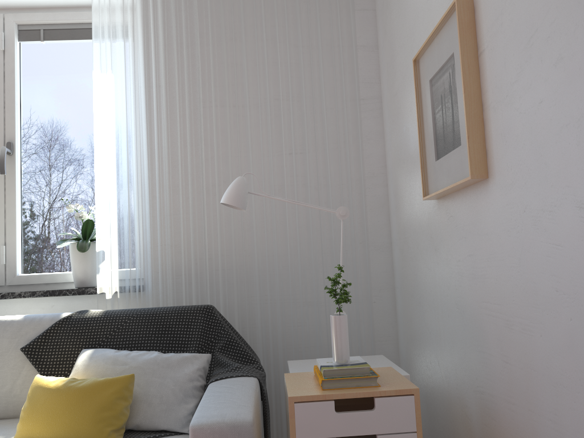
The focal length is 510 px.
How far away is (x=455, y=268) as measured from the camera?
1669 mm

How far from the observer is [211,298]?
237cm

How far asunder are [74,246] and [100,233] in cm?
19

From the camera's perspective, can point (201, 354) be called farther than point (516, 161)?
Yes

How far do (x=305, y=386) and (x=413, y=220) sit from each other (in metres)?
0.96

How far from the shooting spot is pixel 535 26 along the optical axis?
1126mm

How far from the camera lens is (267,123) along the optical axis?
2417 millimetres

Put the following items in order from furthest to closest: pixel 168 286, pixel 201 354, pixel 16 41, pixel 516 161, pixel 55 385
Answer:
1. pixel 16 41
2. pixel 168 286
3. pixel 201 354
4. pixel 55 385
5. pixel 516 161

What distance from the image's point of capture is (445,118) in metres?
1.58

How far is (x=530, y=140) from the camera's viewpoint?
117 centimetres

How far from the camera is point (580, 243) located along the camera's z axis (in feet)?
3.29

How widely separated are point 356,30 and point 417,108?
884mm

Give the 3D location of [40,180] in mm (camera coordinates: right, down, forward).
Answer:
(-1334, -251, 2680)

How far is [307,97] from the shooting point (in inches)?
97.2

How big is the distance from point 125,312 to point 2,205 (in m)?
1.08

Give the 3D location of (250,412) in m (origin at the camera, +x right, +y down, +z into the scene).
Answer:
(-0.11, 0.50, 1.37)

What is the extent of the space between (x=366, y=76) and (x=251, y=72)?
584mm

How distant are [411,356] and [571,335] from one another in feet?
4.08

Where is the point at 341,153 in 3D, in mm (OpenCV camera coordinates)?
(241, -361, 2442)

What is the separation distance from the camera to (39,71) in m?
2.73

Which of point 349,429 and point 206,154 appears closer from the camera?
point 349,429

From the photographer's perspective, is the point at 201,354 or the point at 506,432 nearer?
the point at 506,432

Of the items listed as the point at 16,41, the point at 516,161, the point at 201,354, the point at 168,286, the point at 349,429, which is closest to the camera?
the point at 516,161
